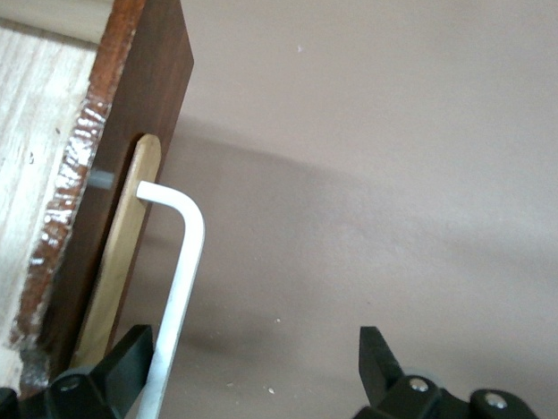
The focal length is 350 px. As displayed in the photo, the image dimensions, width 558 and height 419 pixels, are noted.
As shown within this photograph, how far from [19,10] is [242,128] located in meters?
0.162

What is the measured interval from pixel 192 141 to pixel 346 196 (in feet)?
0.458

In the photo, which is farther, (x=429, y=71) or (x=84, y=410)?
(x=429, y=71)

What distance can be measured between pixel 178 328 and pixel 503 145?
31.2cm

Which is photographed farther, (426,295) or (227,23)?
(227,23)

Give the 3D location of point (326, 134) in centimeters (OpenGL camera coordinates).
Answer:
(4.2, 6.5, -30.2)

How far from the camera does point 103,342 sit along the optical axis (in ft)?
0.483

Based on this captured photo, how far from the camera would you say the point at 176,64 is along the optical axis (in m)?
0.173

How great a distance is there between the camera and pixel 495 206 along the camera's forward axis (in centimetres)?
29.8

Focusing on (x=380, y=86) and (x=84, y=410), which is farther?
(x=380, y=86)

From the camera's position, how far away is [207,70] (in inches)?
12.10

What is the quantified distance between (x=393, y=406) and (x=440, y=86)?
0.298 metres

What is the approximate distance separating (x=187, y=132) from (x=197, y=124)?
1.1cm

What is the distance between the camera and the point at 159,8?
13.6 cm

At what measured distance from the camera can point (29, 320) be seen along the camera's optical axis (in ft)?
0.349

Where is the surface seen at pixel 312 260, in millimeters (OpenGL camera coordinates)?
(28, -42, -286)

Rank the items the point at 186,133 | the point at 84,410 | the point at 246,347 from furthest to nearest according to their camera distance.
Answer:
the point at 186,133
the point at 246,347
the point at 84,410

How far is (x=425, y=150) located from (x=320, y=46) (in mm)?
133

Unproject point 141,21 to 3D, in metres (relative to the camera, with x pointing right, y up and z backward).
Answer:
(-0.049, 0.067, -0.124)

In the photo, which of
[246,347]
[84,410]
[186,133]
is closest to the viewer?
[84,410]

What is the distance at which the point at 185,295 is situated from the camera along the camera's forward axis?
5.51 inches

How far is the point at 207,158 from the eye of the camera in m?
0.295

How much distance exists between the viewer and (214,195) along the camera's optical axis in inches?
11.45
